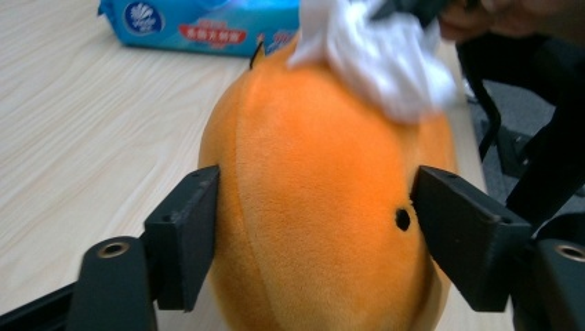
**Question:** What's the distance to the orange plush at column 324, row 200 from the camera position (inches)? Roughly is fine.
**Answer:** 3 in

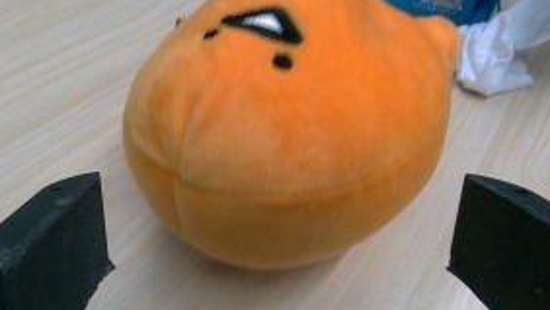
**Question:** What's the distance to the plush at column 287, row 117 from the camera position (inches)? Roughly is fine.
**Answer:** 5 in

